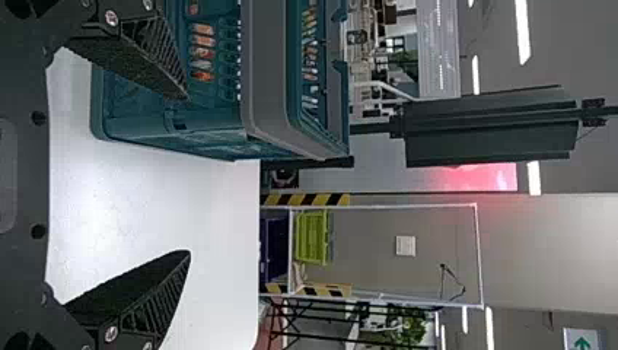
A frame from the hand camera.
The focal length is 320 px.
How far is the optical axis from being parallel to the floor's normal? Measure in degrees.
Approx. 74 deg
